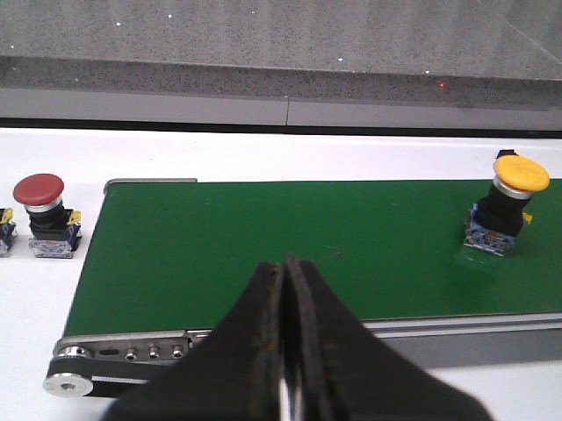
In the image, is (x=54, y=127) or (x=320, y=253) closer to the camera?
(x=320, y=253)

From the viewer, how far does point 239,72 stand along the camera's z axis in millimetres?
524

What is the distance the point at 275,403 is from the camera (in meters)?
0.06

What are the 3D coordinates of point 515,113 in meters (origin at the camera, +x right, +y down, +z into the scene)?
(0.329, -0.109, 0.610)

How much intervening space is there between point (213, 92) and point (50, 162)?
20.8 centimetres

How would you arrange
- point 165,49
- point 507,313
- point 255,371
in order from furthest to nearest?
point 165,49
point 507,313
point 255,371

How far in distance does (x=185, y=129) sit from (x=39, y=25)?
0.738 feet

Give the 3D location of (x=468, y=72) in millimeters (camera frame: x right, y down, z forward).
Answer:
(238, -151, 553)

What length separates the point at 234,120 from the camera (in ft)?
1.91

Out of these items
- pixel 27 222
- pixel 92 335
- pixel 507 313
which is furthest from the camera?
pixel 27 222

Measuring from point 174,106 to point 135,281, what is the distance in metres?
0.31

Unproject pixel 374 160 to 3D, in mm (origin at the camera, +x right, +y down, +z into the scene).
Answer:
(120, -40, 559)

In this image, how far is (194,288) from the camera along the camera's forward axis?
30.4 centimetres

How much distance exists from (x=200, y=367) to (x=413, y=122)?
58.8cm

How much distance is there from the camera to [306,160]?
1.794 feet

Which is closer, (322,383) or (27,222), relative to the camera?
(322,383)

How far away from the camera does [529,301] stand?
31.9 centimetres

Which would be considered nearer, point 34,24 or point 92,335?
point 92,335

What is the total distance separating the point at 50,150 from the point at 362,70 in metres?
0.39

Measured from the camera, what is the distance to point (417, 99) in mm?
562

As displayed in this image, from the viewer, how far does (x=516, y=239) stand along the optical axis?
0.37 m

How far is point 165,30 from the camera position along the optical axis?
582 mm

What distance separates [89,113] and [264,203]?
314 millimetres
